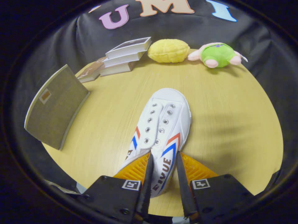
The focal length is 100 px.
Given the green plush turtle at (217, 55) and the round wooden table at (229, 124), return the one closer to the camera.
The round wooden table.
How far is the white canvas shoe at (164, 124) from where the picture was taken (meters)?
0.153 m.
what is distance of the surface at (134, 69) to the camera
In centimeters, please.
39.3 cm.
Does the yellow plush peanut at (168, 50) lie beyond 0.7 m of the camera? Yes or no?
No.
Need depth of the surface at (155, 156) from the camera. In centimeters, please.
13.0 cm.
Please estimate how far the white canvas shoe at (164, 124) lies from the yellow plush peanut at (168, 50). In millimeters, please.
314 mm.
